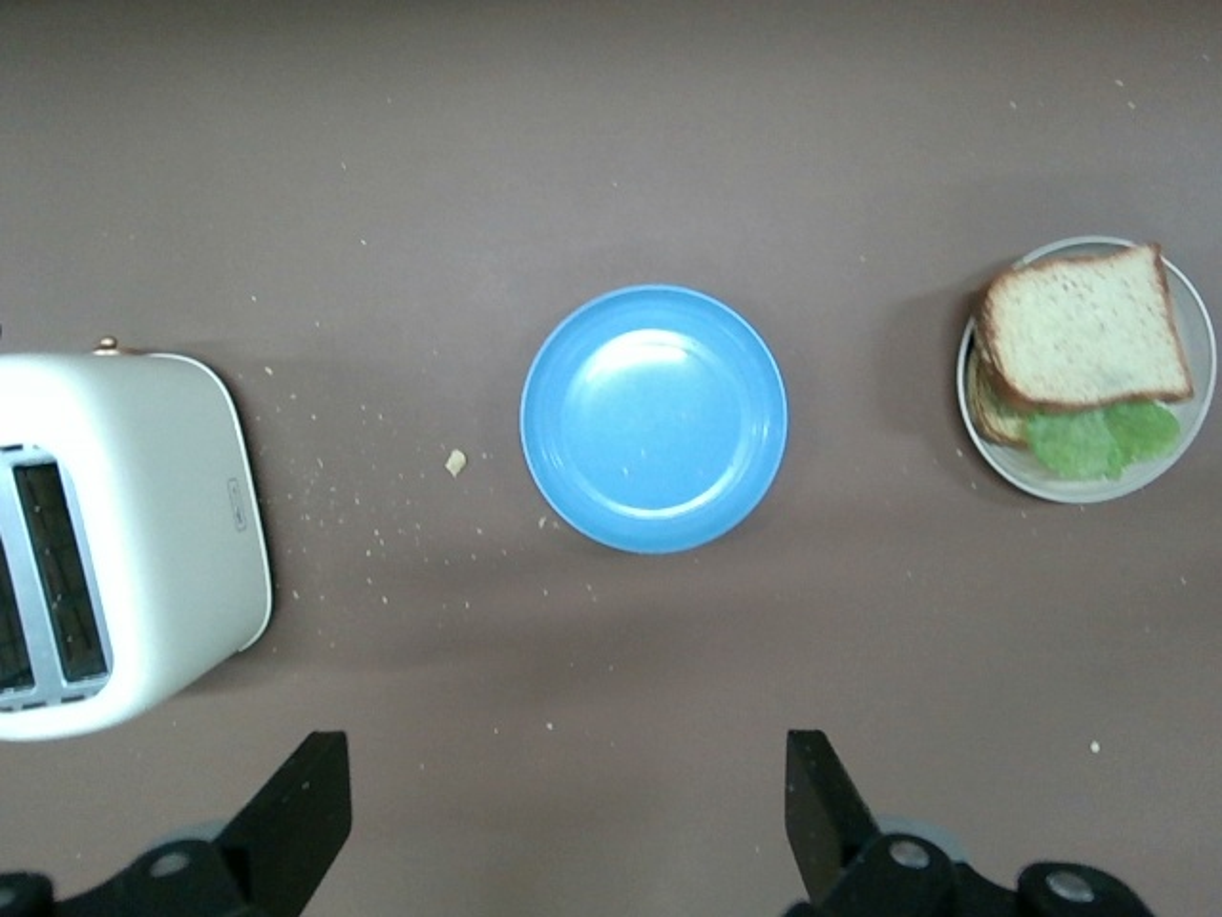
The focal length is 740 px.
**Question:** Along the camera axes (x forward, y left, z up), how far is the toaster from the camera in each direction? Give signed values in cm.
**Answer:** (42.0, 27.7, -4.8)

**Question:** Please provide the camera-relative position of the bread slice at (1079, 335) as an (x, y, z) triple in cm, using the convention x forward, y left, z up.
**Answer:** (52.8, -33.3, 9.4)

